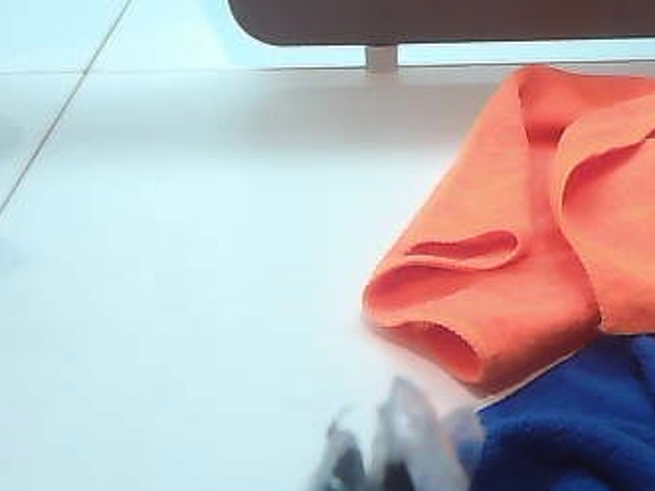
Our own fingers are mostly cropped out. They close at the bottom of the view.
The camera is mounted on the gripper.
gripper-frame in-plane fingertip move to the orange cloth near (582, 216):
right 6.5 cm, down 15.7 cm
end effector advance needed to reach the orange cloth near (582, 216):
27.9 cm
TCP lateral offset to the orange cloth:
right 6.5 cm
